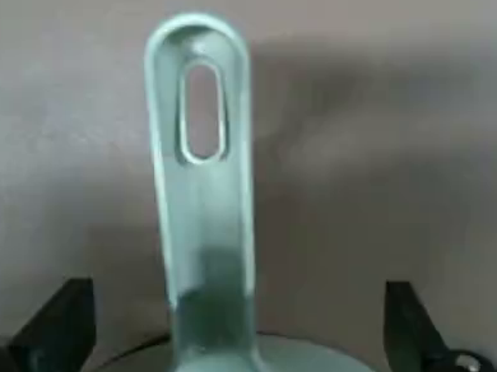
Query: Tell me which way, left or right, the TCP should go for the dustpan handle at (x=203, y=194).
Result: left
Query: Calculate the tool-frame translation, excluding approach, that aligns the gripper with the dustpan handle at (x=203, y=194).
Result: 0.6 inches left, then 1.0 inches up
